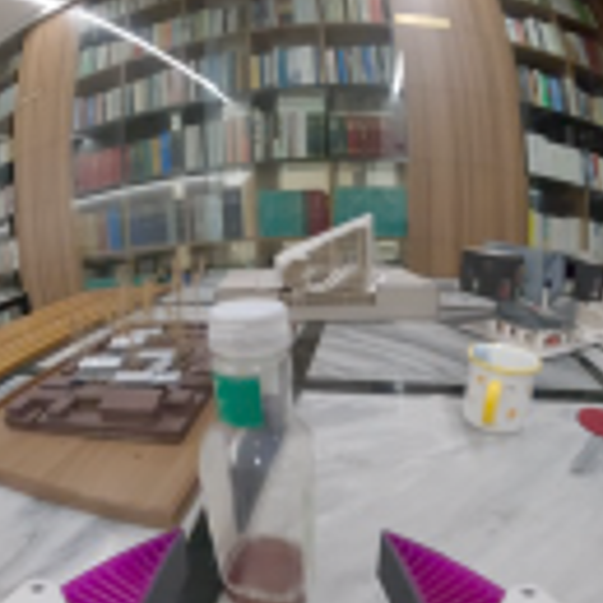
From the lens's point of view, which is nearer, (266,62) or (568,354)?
(568,354)

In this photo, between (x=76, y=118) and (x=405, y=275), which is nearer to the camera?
(x=405, y=275)

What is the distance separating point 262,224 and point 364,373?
76.32 inches

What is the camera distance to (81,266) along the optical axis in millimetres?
2731

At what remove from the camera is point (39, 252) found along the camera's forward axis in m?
2.75

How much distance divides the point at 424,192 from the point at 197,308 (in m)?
1.66

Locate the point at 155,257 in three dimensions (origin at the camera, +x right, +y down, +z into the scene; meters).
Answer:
(-0.978, -0.329, 2.633)

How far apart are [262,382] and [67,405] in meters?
0.40

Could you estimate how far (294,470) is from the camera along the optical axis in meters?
0.20

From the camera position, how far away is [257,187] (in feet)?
7.94

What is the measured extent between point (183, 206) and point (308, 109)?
39.38 inches

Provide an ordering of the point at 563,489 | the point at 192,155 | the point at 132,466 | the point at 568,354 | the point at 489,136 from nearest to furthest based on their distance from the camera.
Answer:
the point at 563,489, the point at 132,466, the point at 568,354, the point at 489,136, the point at 192,155

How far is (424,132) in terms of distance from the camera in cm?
219.6

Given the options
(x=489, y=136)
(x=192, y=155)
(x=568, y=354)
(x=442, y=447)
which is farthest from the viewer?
(x=192, y=155)

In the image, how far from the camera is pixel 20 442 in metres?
0.43

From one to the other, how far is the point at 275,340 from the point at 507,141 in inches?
99.64

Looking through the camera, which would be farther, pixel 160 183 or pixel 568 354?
pixel 160 183

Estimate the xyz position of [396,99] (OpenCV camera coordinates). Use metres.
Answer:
(0.570, -1.247, 2.185)

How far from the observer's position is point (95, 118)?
8.075 feet

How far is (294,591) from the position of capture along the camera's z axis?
8.29 inches

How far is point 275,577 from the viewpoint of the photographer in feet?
0.67

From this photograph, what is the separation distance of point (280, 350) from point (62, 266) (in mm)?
3154

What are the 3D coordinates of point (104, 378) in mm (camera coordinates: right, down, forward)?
(-286, 101, 533)
